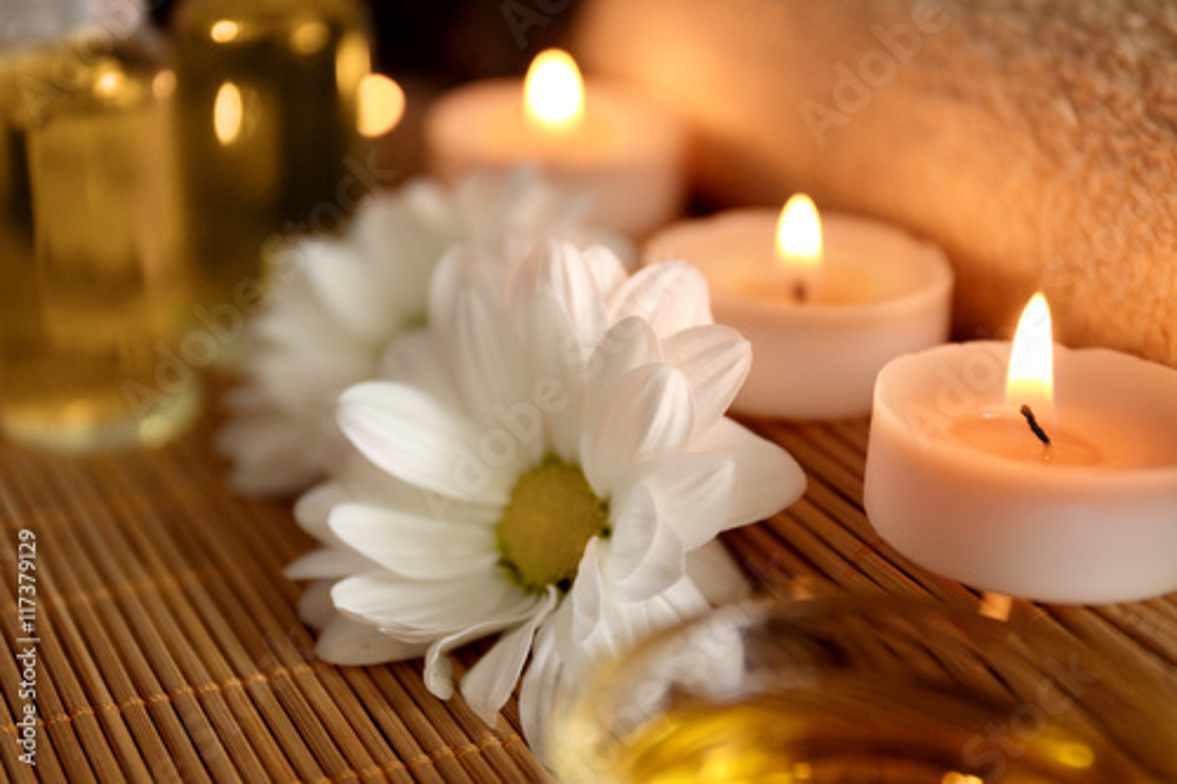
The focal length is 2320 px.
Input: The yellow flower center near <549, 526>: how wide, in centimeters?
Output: About 1.5 centimeters.
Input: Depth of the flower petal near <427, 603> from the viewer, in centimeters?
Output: About 26.5 centimeters.
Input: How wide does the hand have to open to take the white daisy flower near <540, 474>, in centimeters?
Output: Maybe 5.8 centimeters.
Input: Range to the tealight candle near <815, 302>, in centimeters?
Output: Estimated at 29.8 centimeters.
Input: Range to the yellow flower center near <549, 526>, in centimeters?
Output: About 26.3 centimeters.
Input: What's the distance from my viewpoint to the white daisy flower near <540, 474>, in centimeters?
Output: Maybe 26.6 centimeters.
